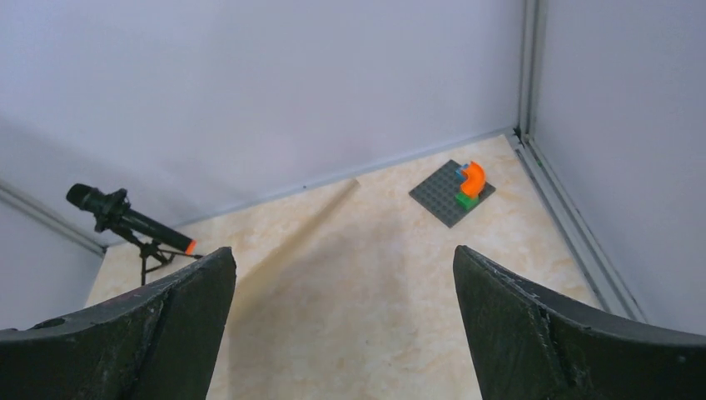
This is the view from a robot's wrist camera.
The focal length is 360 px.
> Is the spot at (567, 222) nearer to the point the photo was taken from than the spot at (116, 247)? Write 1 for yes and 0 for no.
1
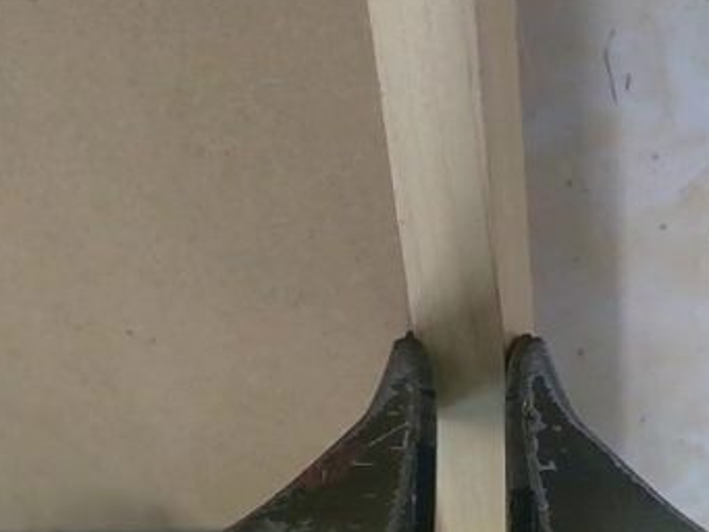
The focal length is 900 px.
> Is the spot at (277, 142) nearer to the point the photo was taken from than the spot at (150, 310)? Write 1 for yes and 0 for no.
1
